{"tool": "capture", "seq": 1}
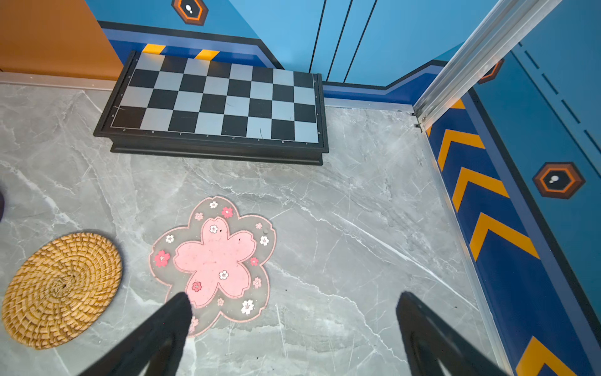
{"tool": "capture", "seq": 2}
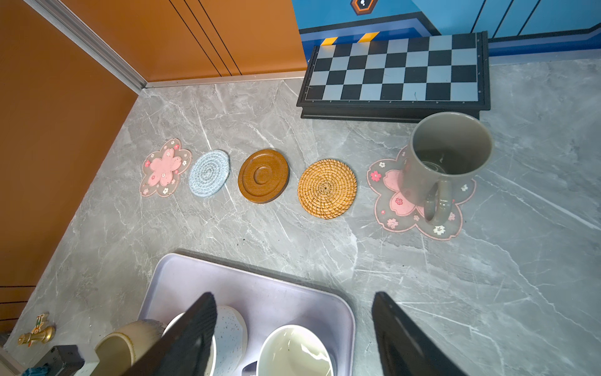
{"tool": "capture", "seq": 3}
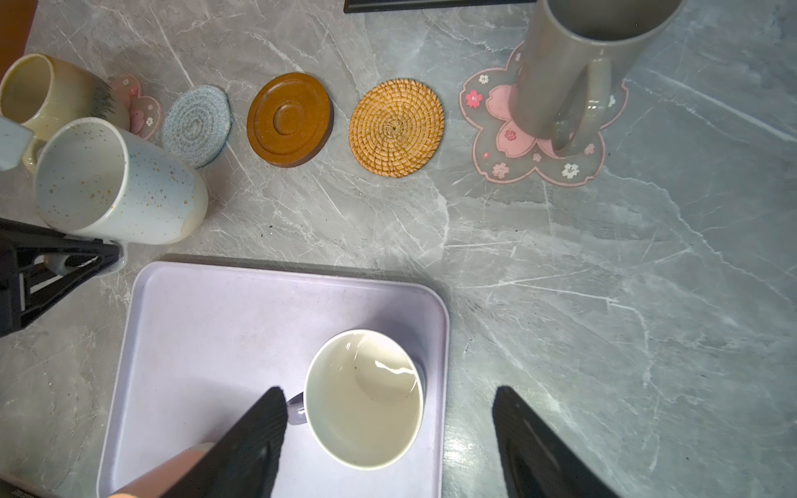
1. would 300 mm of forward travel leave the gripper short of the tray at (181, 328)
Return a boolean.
false
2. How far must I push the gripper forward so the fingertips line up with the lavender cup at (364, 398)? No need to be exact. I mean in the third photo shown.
111 mm
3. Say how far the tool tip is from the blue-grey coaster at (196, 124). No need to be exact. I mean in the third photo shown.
418 mm
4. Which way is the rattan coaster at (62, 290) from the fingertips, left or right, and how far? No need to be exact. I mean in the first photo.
249 mm left
